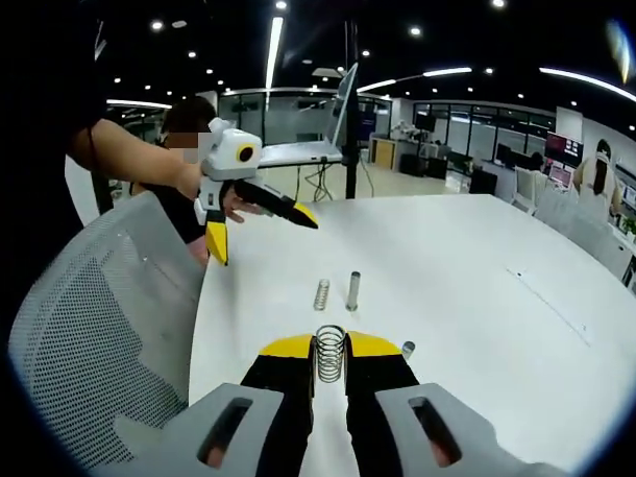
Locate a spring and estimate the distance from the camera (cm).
(331, 357), 11.1cm
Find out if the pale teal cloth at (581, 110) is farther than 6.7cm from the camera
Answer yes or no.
I can't spot any pale teal cloth.
